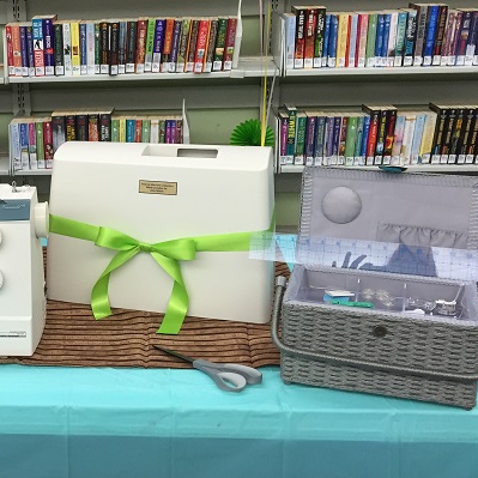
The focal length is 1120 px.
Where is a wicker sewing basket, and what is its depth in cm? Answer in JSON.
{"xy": [392, 290], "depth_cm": 195.0}
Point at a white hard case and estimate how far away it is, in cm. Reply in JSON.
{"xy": [164, 218], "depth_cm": 204.2}
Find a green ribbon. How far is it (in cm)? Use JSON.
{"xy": [161, 256], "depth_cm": 205.4}
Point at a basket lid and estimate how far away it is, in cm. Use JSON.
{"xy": [391, 209], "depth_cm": 198.1}
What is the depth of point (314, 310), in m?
1.825
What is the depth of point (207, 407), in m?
1.859
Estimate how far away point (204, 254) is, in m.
2.038
